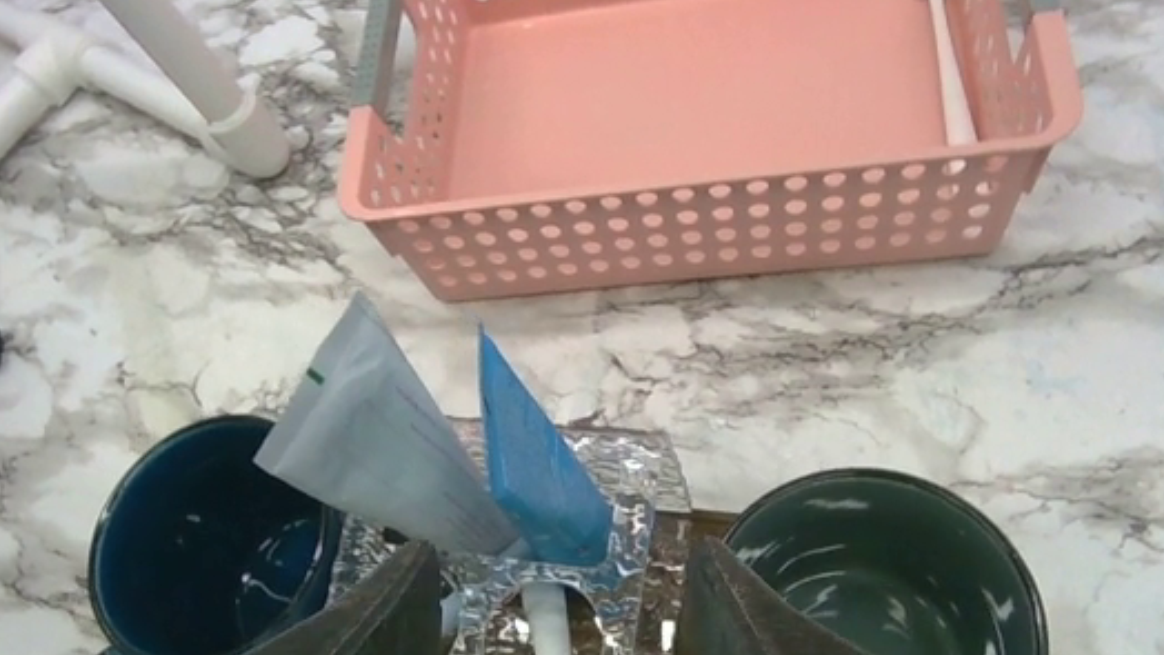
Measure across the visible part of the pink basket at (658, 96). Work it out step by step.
True span: about 29.7 cm
Edges: (356, 104), (1080, 104)
Span in pixels = 1080 - 356 = 724 px
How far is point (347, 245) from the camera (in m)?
0.472
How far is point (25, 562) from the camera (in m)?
0.437
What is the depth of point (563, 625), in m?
0.259
